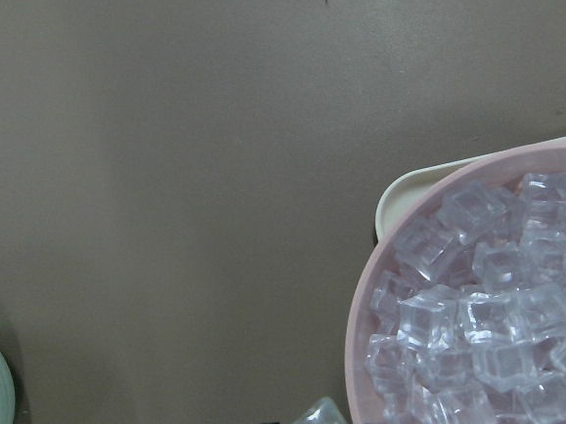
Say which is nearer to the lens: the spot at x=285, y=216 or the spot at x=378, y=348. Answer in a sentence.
It looks like the spot at x=378, y=348 is nearer.
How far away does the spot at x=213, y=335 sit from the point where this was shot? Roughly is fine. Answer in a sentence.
The depth is 320 millimetres.
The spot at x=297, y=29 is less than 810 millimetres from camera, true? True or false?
True.
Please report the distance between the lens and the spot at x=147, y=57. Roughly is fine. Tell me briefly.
346 millimetres from the camera.
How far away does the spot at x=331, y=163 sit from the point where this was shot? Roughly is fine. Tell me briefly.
Close to 317 millimetres.
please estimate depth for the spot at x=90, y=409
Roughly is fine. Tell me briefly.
Around 328 millimetres.
